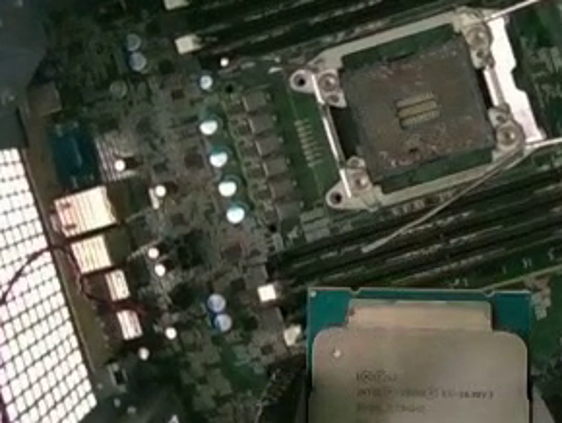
From the lens, the cpu socket seen at (421, 99) is about 350 millimetres away.
In reality, the cpu socket seen at (421, 99) is 86 millimetres wide.
